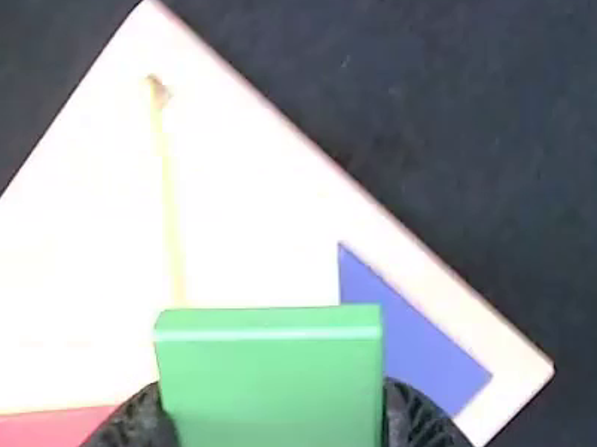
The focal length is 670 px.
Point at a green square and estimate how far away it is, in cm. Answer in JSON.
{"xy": [267, 398], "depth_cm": 11.8}
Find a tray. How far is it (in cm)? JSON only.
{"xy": [514, 361], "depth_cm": 15.8}
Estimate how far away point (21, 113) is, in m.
0.154
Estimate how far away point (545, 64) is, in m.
0.150
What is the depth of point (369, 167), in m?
0.155
